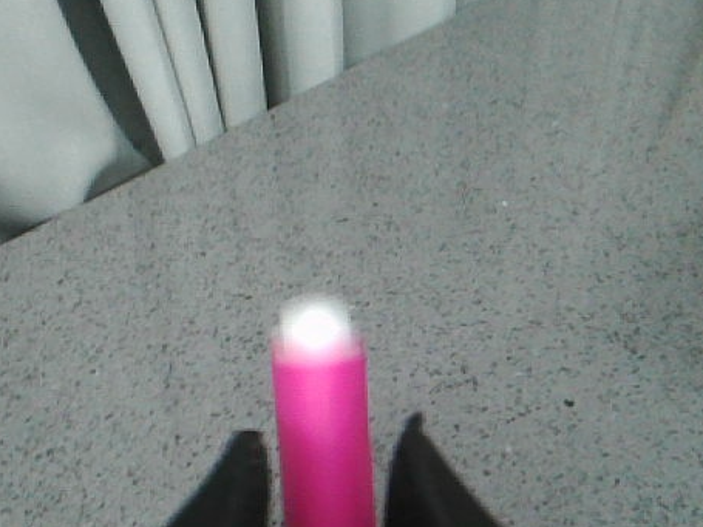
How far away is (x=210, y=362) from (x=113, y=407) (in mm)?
41

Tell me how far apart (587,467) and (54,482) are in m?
0.187

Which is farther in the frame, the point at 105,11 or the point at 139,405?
the point at 105,11

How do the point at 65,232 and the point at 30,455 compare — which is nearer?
the point at 30,455

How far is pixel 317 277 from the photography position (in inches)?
13.59

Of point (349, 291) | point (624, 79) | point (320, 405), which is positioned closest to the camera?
point (320, 405)

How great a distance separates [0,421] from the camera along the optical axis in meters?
0.288

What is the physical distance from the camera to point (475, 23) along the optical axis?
53.8 centimetres

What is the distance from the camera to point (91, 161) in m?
0.428

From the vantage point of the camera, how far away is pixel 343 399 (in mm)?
93

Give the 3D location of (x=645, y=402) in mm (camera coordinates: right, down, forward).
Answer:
(109, 52, 288)

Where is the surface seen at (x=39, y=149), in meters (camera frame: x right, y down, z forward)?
(-0.165, -0.060, 0.401)

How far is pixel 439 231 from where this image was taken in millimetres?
367

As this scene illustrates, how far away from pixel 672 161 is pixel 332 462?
0.364 meters

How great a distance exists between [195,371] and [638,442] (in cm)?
16.9

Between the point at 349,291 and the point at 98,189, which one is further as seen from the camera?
the point at 98,189

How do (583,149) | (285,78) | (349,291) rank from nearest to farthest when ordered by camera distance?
(349,291) → (583,149) → (285,78)

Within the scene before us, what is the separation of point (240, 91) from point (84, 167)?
106mm

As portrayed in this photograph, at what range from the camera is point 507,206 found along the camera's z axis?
38.0cm

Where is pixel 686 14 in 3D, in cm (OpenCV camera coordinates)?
(23.0, -17.1, 53.5)

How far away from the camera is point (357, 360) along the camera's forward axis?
0.314 feet

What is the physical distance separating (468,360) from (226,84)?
24.5cm

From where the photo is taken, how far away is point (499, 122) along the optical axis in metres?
0.440
